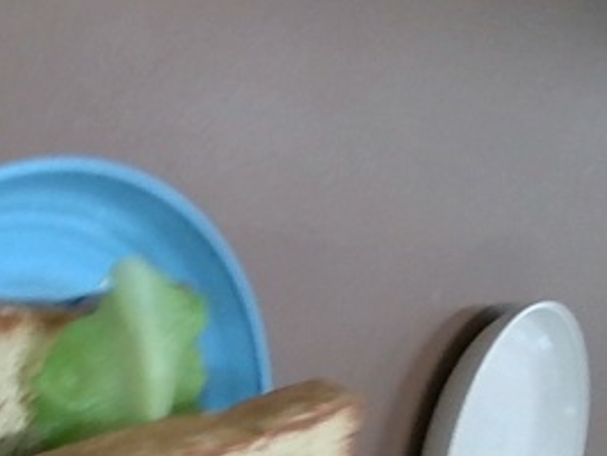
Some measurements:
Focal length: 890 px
The nearer to the camera, of the point at (3, 343) and the point at (455, 352), is the point at (3, 343).
